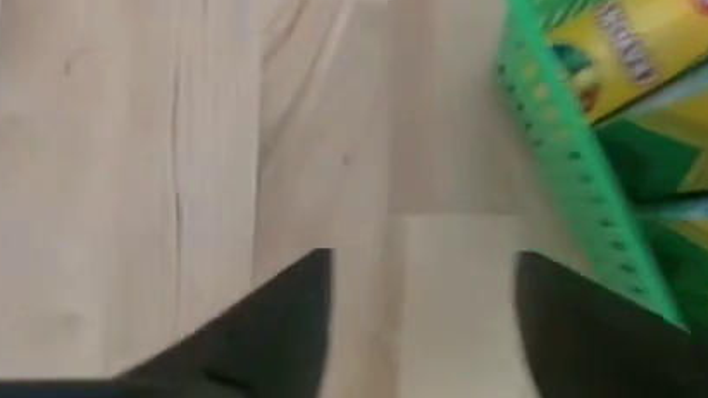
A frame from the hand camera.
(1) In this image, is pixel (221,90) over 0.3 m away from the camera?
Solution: No.
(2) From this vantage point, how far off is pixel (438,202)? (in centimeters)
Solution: Estimated at 19.7 cm.
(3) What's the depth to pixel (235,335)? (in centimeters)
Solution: The depth is 7.0 cm.
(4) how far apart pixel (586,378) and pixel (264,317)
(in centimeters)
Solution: Approximately 4.5 cm.
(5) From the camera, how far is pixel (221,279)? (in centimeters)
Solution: Estimated at 19.3 cm.
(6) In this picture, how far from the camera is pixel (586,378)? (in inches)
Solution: 3.0 in or so.
